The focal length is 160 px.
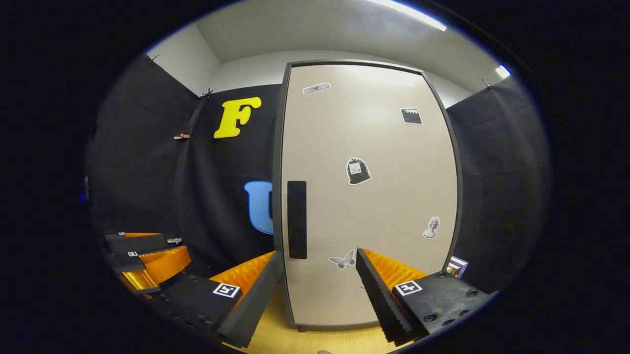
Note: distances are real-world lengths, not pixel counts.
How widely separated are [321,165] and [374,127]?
108 mm

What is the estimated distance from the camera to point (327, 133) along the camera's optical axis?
0.749 feet

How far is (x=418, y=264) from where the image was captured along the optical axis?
7.50 inches

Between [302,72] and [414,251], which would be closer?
[414,251]

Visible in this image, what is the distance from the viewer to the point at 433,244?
0.627 feet

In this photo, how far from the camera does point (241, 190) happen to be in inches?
26.44

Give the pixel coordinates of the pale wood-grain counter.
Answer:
[315,337]

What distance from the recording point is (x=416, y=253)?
7.63 inches

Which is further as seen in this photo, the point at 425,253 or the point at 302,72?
the point at 302,72

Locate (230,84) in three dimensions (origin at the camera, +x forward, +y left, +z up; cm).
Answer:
(78.8, 60.0, 76.7)

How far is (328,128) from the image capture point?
229 millimetres

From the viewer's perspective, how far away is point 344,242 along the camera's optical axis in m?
0.208

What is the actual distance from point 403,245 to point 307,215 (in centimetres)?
16.0

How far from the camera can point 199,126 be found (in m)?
0.655

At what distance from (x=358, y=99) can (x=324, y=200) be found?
196 millimetres

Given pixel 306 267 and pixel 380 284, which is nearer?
pixel 380 284

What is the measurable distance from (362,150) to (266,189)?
0.548 meters

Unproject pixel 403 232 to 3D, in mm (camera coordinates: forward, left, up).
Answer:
(201, -132, -90)
